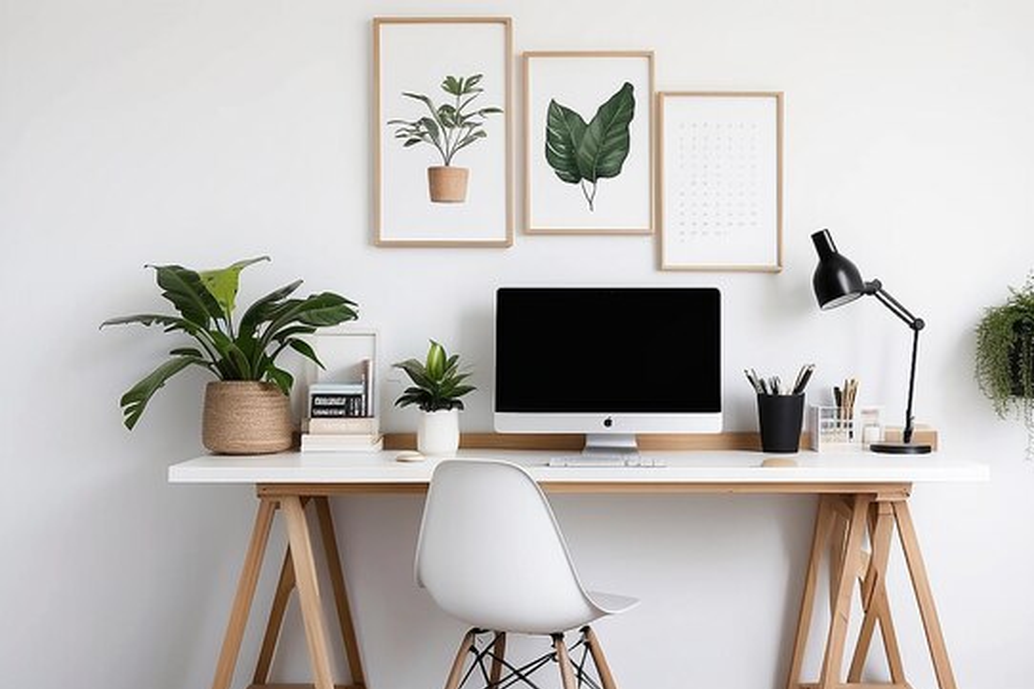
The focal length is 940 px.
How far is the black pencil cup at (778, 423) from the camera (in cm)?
248.4
